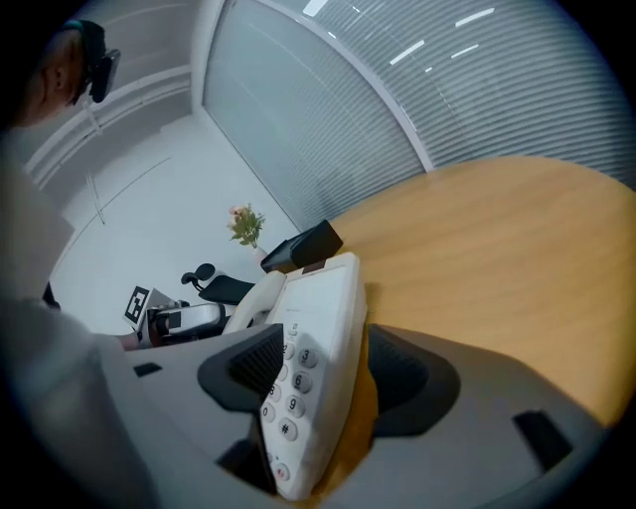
camera proximity the point at <344, 137> vs the point at <279, 130>: The point at <344, 137>
the point at <219, 258> distance to camera: 45.4 inches
the point at <215, 246> vs the point at <260, 131> nearer: The point at <260, 131>
camera depth of the point at <193, 248>: 41.4 inches
depth of the point at <316, 210>: 41.5 inches
true distance the point at <215, 246> to the point at <219, 258>: 4.6 inches
